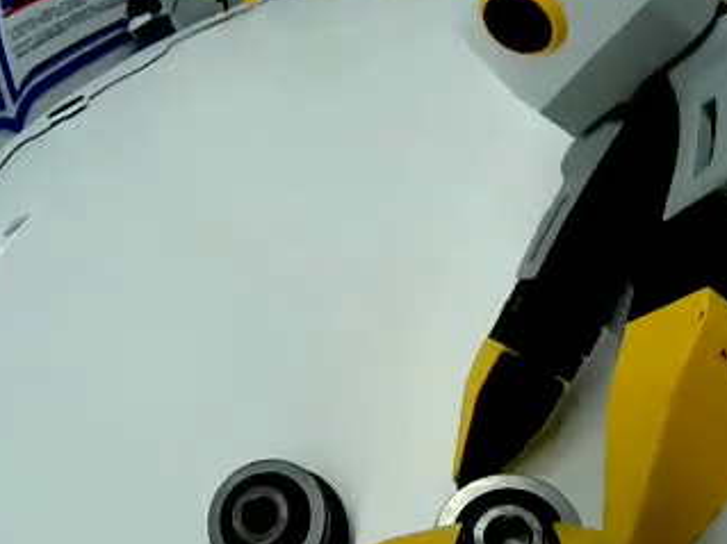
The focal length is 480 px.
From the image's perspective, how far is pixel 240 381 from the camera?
201mm

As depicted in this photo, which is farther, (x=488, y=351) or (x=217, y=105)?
(x=217, y=105)

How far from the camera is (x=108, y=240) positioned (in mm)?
330

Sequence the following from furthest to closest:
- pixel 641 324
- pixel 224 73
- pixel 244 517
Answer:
pixel 224 73, pixel 244 517, pixel 641 324

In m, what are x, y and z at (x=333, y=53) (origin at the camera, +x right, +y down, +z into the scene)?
(-0.052, -0.278, 0.578)

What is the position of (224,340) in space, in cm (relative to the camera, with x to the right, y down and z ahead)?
(-6.7, 3.1, 22.3)

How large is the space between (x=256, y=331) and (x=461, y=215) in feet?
0.404

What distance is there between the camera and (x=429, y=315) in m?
0.207

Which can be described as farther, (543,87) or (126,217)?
(126,217)

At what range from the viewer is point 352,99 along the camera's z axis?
428 mm

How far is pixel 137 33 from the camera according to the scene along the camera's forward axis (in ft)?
4.639

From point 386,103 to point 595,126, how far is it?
0.921 ft

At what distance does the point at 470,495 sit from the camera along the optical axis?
0.125m

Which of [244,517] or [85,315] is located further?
[85,315]

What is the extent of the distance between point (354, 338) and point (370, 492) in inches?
2.80

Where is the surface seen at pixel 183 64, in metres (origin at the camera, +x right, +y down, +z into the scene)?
(-0.343, -0.364, 0.772)

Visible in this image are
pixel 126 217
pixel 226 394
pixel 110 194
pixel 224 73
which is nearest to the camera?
pixel 226 394

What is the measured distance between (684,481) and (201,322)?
0.222 metres

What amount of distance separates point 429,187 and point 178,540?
22.8 cm

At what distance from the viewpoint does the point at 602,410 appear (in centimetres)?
15.2

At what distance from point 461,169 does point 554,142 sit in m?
0.073

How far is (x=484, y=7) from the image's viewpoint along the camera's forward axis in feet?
0.415

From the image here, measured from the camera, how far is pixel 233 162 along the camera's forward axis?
0.371 metres
